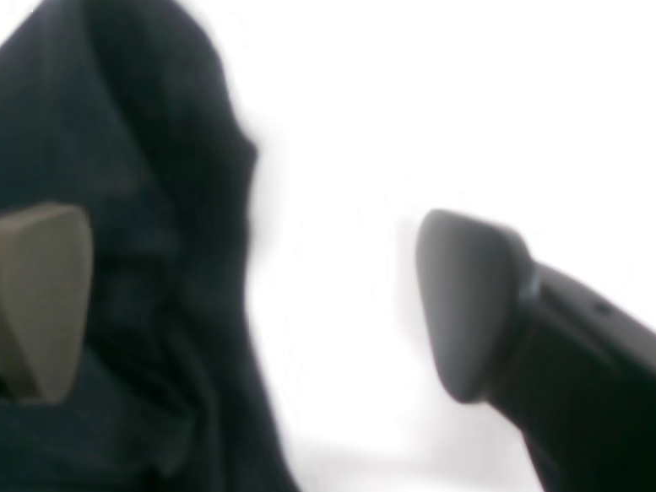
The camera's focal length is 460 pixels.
Please compute the straight-line distance between the surface at (x=483, y=156) and the surface at (x=589, y=212).
A: 2.1cm
B: 3.3cm
C: 5.4cm
D: 8.7cm
B
Guess how far the surface at (x=522, y=177) is from the lens.
A: 23.5cm
B: 15.1cm
B
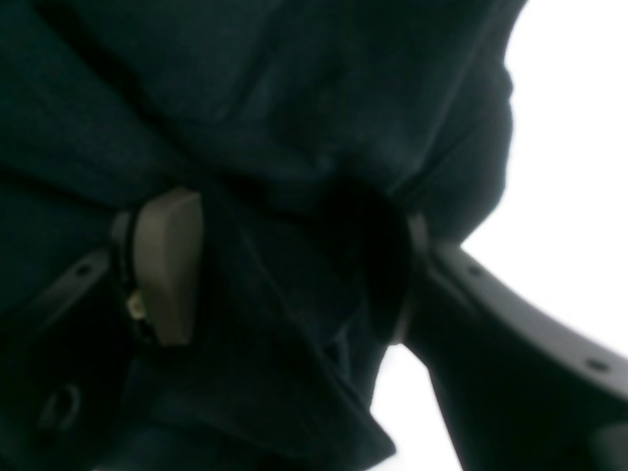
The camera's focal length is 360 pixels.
Please compute the straight-line distance between the surface at (x=182, y=86) and the surface at (x=266, y=185).
A: 2.1cm
B: 3.6cm
B
Guess how far the surface at (x=297, y=163) is from the lens.
A: 32.3cm
B: 10.1cm
C: 18.1cm
D: 57.8cm
B
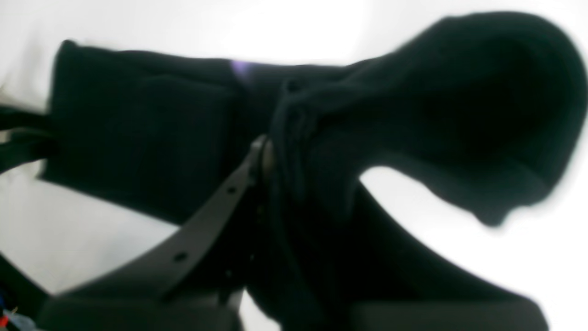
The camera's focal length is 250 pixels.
Please compute the straight-line distance between the surface at (x=33, y=50) and the surface at (x=398, y=202).
A: 27.8cm
B: 16.9cm
C: 45.6cm
D: 10.3cm
C
Guess how far the surface at (x=106, y=220) is from the lens.
A: 26.8cm
B: 15.3cm
A
